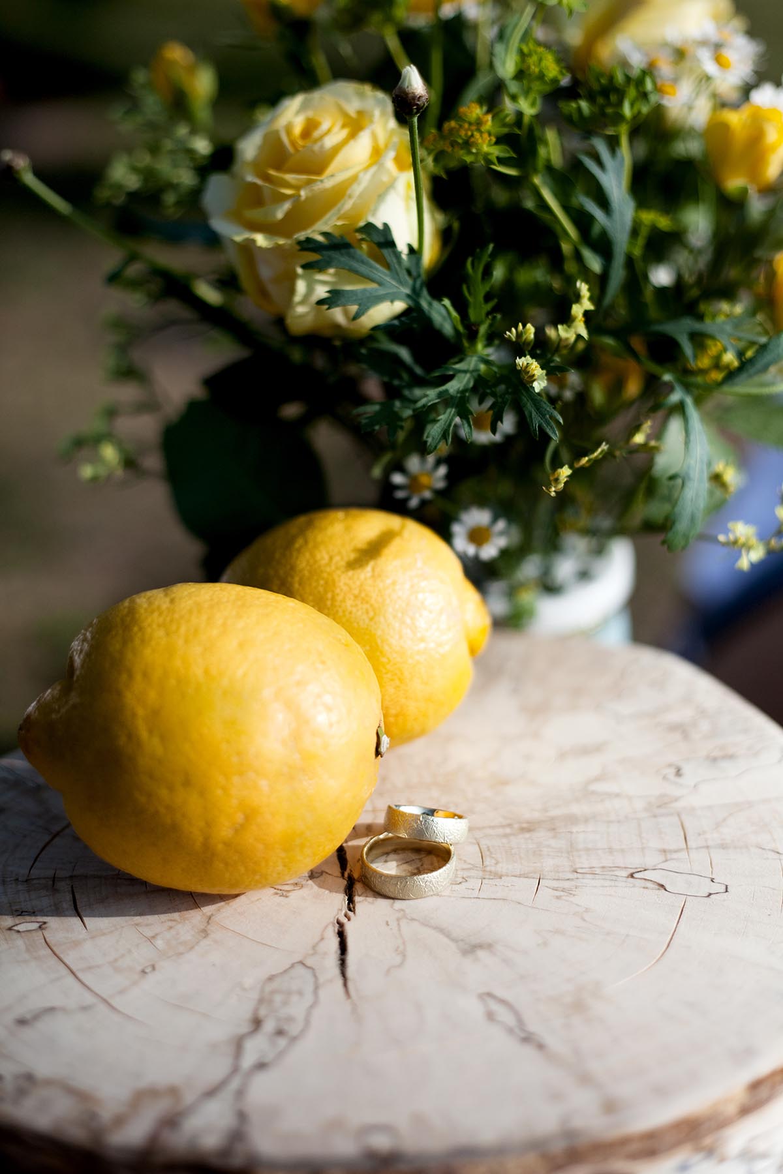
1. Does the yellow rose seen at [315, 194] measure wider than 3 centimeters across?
yes
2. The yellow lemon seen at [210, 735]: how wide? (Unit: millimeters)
71 millimeters
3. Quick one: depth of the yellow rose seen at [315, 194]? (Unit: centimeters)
32.5 centimeters
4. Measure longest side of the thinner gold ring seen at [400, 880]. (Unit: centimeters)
2.3 centimeters
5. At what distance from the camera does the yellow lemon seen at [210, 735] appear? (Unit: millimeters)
278 millimeters
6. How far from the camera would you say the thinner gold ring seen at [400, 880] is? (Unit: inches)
12.2 inches
